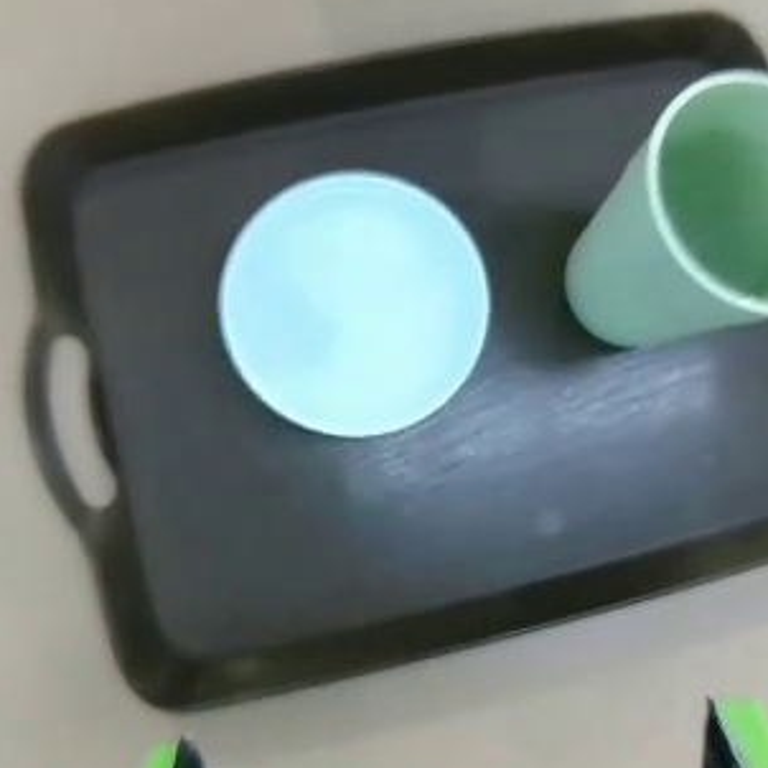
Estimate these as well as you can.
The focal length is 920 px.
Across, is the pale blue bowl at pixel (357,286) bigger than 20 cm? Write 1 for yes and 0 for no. 0
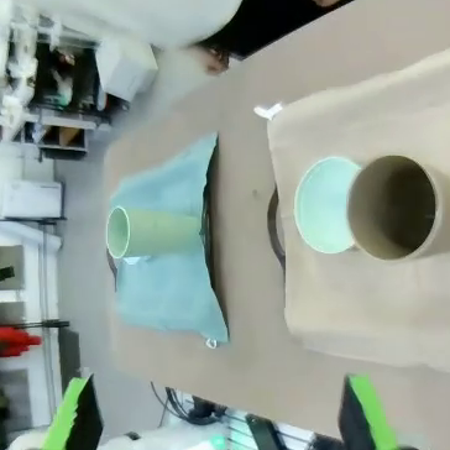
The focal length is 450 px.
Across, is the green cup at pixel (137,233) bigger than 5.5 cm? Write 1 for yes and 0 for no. 1
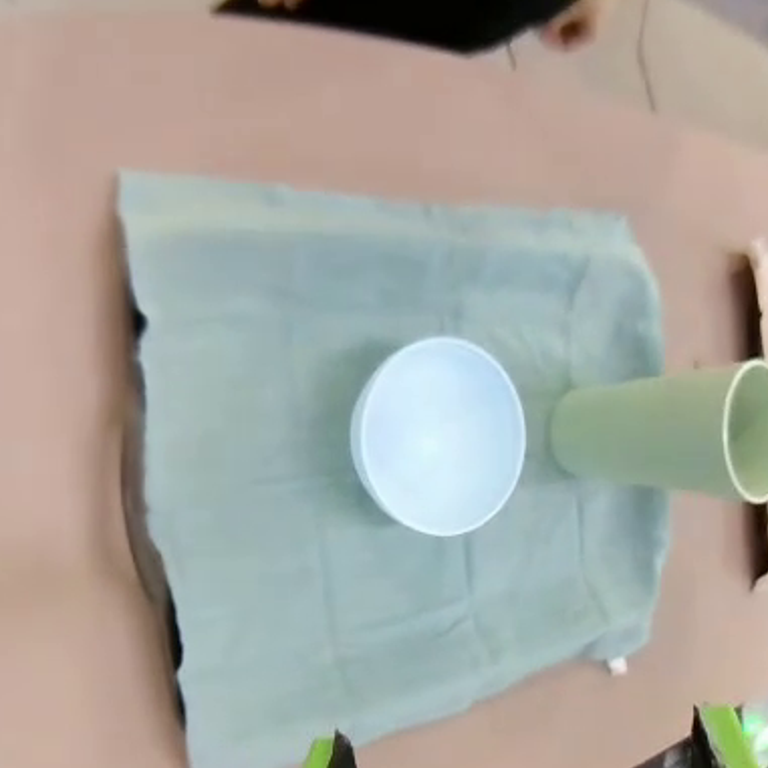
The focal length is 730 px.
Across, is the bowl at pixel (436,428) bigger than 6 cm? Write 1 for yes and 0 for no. 1
